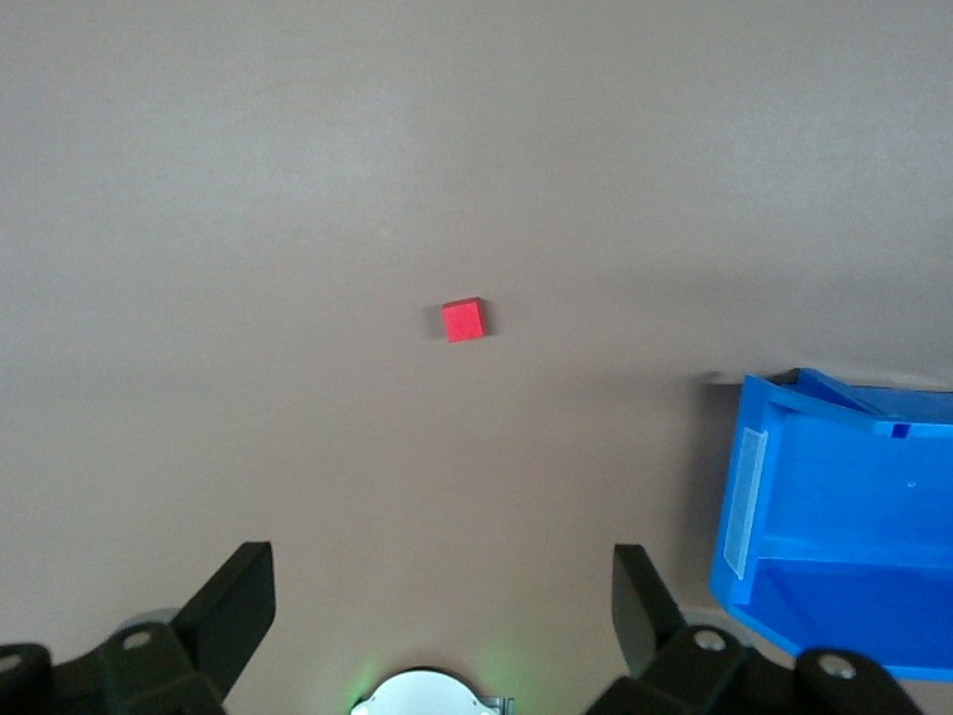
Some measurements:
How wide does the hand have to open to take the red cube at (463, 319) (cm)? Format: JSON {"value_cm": 3.9}
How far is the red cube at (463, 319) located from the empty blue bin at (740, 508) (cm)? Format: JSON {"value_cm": 32.6}
